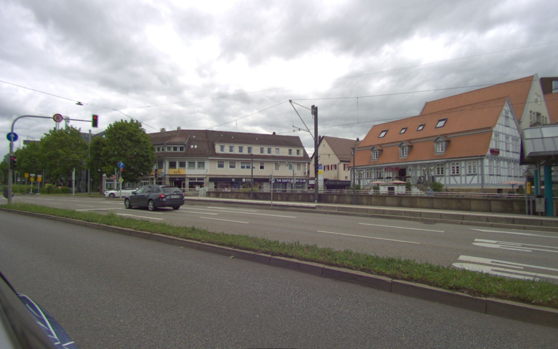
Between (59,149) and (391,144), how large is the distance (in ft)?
204

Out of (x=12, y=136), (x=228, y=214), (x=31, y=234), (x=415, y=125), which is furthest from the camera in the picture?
(x=415, y=125)

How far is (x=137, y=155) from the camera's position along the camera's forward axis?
4836cm

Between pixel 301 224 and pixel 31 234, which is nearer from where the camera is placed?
pixel 31 234

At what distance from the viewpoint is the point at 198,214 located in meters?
16.4

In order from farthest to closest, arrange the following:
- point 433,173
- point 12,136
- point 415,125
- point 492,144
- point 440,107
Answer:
point 440,107
point 415,125
point 433,173
point 492,144
point 12,136

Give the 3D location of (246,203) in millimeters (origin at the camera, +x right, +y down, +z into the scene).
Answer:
(-2445, 2494, 25136)

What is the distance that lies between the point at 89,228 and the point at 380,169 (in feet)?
112

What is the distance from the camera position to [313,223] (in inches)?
480

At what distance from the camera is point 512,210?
15.8m

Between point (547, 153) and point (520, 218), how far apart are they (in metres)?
3.15

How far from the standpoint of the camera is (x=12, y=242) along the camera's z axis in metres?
7.67

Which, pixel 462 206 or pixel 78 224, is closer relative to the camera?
pixel 78 224

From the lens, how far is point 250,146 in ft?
180

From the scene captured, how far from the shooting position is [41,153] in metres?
64.9

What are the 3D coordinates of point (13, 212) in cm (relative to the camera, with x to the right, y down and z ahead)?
(-1350, 198, 1501)

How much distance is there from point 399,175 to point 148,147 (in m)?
36.6

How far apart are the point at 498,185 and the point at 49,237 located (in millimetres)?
37647

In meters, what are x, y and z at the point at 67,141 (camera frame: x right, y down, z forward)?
(-42.74, -6.43, 59.79)

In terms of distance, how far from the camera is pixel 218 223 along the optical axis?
1159cm

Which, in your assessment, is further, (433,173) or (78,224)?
(433,173)

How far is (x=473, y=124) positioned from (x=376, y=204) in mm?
21395

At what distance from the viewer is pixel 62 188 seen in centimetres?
7056
